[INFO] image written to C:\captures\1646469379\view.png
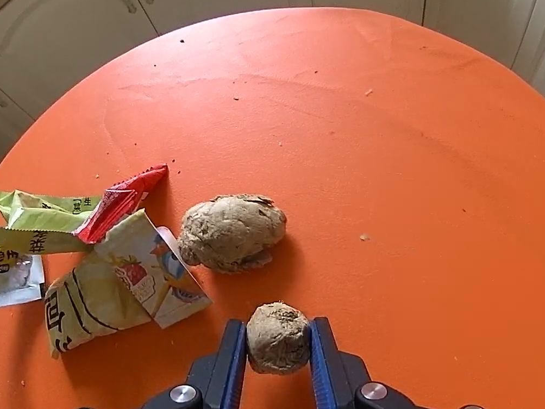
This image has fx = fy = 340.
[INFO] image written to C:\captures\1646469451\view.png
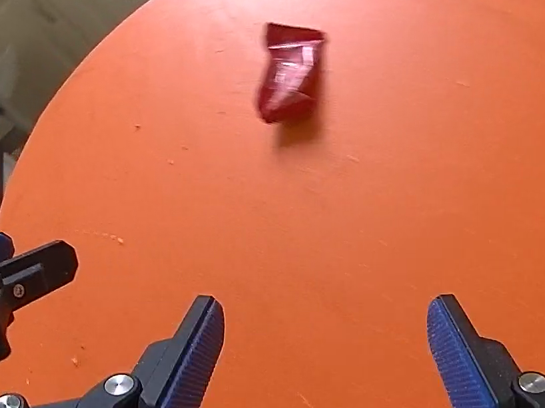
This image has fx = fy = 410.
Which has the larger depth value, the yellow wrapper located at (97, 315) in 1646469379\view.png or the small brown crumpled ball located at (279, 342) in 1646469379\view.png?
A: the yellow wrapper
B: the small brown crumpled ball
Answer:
A: the yellow wrapper
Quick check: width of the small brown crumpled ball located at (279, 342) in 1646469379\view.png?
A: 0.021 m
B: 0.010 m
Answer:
A: 0.021 m
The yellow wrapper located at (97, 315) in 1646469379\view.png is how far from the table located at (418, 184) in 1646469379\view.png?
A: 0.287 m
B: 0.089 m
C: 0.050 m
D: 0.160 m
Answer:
D: 0.160 m
